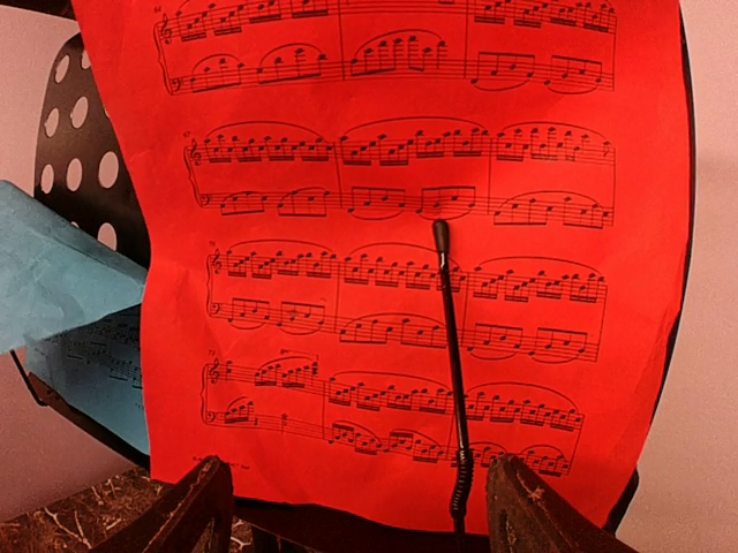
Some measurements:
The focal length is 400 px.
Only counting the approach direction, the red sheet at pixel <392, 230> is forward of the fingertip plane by 6.9 centimetres.
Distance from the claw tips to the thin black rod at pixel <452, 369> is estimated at 5.7 centimetres.
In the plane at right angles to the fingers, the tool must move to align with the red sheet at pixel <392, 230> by 1.1 centimetres to the right and 4.3 centimetres up.
